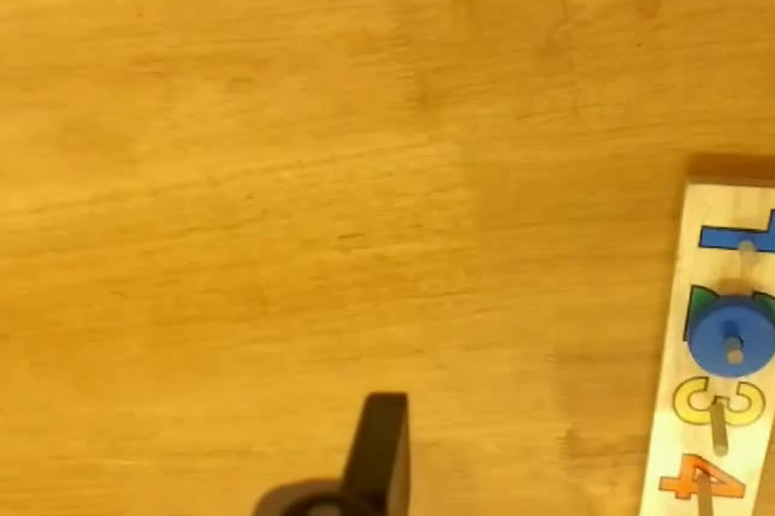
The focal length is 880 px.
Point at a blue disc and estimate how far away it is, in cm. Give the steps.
Pixel: (715, 347)
Endpoints: (698, 362), (767, 314)
Size in pixels = √((767 − 698)² + (362 − 314)²) = 84 px
True size ≈ 3.6 cm
Depth = focal length × true size / size in pixels = 880 × 3.6 / 84 = 37.7 cm
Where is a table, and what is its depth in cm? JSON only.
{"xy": [143, 289], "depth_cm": 43.3}
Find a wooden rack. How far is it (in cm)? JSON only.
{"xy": [769, 395], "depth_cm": 40.5}
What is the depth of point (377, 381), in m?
0.44
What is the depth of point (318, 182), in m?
0.39
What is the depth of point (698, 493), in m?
0.43
